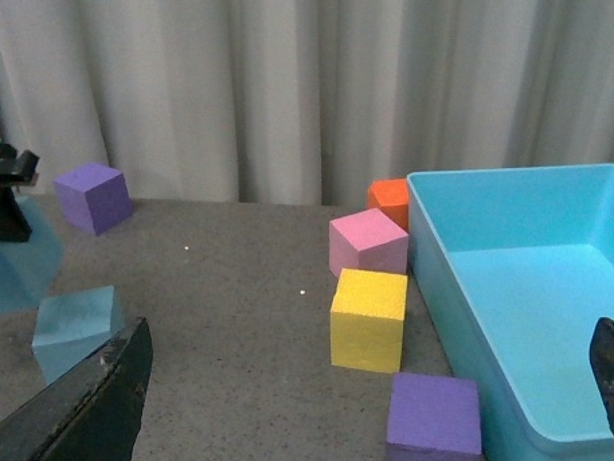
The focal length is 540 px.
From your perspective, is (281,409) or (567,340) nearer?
(281,409)

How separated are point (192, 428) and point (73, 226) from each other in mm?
355

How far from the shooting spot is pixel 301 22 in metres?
0.584

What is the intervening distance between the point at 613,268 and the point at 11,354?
1.972 feet

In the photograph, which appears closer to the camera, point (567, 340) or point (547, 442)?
point (547, 442)

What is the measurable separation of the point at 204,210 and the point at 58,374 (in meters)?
0.306

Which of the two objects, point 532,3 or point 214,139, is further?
point 214,139

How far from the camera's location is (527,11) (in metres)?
0.557

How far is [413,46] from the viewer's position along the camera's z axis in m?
0.610

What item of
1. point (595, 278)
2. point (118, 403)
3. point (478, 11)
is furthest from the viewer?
point (478, 11)

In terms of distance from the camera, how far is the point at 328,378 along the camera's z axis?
450mm

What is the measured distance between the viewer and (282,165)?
2.257ft

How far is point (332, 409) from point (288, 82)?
0.373 meters

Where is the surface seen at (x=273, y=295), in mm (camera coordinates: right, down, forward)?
(-34, 65, 543)

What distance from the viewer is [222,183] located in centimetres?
70.6

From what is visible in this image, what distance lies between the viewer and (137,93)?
25.82 inches

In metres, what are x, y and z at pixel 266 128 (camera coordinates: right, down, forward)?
(-0.051, -0.129, 0.670)

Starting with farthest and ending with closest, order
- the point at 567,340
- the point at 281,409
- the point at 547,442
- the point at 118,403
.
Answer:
1. the point at 567,340
2. the point at 281,409
3. the point at 547,442
4. the point at 118,403

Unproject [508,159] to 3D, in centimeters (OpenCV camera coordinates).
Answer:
(25.3, -8.9, 66.2)

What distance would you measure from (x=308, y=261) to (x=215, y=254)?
105 millimetres

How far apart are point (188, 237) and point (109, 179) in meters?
0.118

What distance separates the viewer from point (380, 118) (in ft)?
2.161

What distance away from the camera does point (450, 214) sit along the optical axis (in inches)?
22.73
